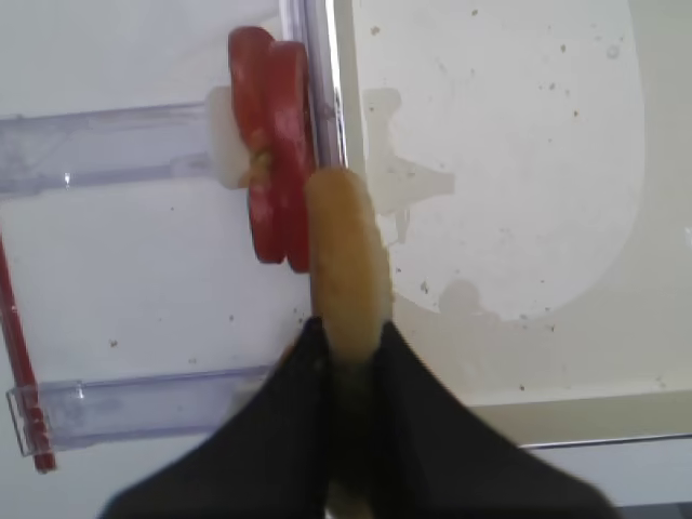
Roughly how long would you say the tomato slices is?
close to 8.8 centimeters
Measure how far the tomato slices seen at (270, 205) and the tray seen at (518, 356) are from each other.
Estimated: 15.7 centimeters.
So which is further, the tomato slices or the tray?
Looks like the tray.
How wide is the tomato slices, for grasping purposes?
Something like 2.5 centimeters.
